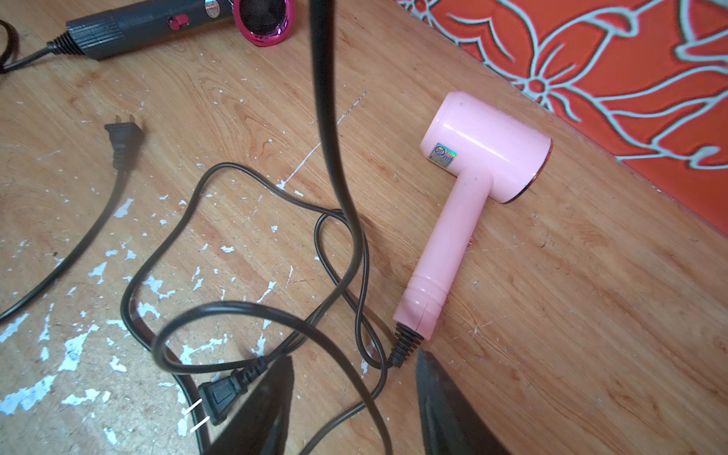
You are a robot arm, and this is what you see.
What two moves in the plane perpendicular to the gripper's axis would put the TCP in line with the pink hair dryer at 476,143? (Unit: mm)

117 mm right, then 40 mm up.

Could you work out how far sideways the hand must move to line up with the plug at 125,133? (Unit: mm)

229 mm left.

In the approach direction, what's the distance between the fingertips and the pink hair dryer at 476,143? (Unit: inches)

7.8 in.

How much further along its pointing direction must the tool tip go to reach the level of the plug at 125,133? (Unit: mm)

195 mm.

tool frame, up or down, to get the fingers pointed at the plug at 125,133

Up.

